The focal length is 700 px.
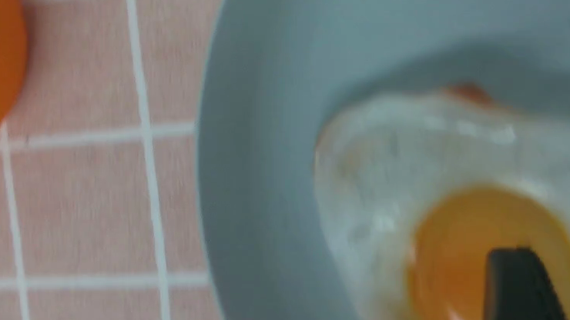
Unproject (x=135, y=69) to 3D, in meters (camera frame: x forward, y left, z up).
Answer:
(0.205, 0.042, 0.026)

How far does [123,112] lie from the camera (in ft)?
0.683

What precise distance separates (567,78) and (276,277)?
8.8 centimetres

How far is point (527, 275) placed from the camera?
0.099 meters

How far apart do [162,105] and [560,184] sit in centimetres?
11.1

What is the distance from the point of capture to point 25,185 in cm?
22.5

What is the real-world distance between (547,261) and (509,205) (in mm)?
15

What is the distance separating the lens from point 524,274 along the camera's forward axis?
0.326ft

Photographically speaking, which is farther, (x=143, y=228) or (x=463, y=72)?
(x=143, y=228)

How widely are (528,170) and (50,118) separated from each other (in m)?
0.142

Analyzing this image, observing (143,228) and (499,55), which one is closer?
(499,55)

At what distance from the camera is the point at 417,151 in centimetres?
16.8

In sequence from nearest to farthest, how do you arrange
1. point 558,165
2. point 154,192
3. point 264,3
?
point 558,165
point 264,3
point 154,192

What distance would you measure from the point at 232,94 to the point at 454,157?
0.058 m

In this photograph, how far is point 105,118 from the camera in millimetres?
211

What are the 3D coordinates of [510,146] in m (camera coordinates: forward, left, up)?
(0.159, -0.053, 0.003)

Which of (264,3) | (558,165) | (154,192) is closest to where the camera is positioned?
(558,165)

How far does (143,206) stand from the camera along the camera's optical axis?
208mm

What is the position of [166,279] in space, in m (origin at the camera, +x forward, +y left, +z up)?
(0.207, 0.034, -0.034)

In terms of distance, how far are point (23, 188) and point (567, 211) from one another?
16.1 cm

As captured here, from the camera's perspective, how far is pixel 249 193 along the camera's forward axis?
0.185 metres

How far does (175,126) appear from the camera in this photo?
0.661ft

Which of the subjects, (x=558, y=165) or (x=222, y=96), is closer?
(x=558, y=165)
